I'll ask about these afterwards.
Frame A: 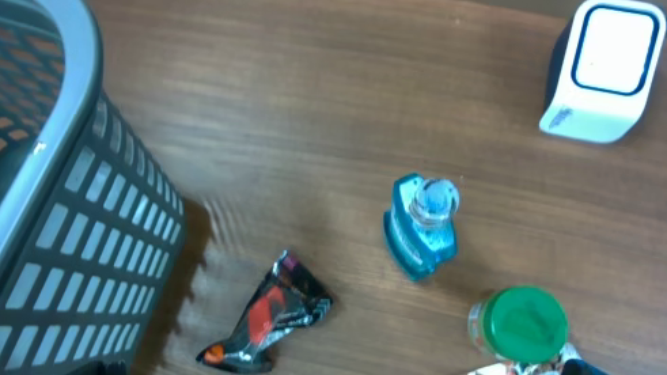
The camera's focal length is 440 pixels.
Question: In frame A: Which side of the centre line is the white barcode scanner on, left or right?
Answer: right

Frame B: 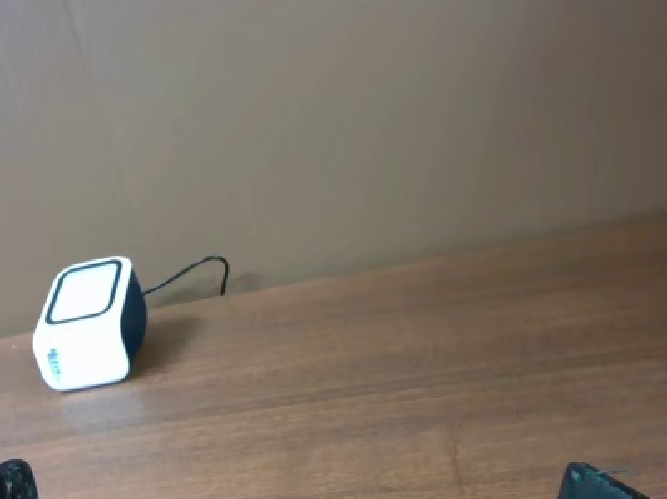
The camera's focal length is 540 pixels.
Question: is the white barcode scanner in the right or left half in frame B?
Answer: left

